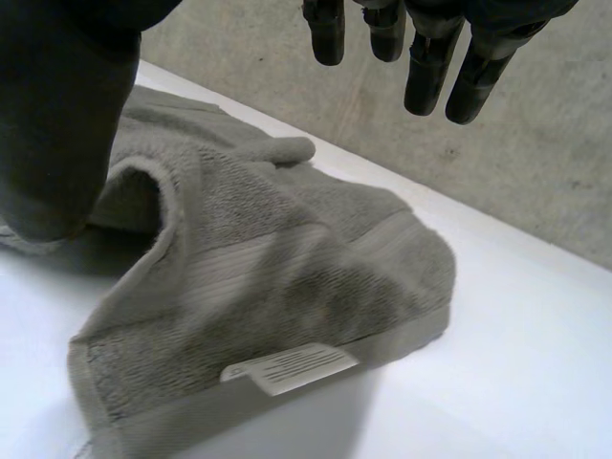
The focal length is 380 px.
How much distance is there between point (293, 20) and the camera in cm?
72.1

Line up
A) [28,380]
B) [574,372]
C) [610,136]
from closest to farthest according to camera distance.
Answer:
[28,380]
[574,372]
[610,136]

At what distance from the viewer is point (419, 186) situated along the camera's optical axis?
0.689 meters

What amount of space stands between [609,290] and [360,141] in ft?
1.516

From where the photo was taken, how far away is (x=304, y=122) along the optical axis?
2.526ft

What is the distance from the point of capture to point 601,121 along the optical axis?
57.6cm

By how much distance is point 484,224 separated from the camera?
61.2cm

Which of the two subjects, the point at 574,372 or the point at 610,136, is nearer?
the point at 574,372

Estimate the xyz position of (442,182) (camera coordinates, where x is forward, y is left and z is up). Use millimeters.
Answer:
(694, -257, 82)

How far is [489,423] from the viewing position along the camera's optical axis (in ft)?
0.779

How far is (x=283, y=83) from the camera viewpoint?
76.4 centimetres

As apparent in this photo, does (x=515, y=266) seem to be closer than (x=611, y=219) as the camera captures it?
Yes

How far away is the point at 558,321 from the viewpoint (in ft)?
1.255

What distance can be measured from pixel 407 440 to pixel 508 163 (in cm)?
57.2

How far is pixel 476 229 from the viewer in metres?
0.567

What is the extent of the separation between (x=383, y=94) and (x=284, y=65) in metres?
0.211

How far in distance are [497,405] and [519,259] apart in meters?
0.315

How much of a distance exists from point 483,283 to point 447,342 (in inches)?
5.42

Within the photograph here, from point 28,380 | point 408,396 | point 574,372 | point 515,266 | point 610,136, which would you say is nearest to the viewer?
point 28,380

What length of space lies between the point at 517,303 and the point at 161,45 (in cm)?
87.3

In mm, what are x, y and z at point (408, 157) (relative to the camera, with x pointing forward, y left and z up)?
(706, -199, 130)

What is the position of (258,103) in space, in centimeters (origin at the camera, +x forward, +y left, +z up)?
(79.8, 9.3, 26.0)
